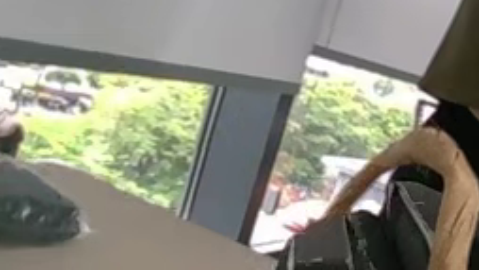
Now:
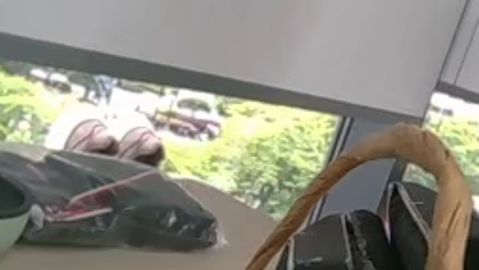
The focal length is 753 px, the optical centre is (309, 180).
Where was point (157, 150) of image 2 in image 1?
[15, 131]
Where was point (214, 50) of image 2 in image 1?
[69, 21]
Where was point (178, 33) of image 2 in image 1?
[27, 4]
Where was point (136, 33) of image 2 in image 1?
out of view
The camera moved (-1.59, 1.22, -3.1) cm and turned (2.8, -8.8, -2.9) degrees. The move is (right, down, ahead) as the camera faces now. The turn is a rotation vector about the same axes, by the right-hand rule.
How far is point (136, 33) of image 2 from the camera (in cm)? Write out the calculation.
Match in image 1: out of view, so can't triangulate
Estimated depth: about 91.1 cm
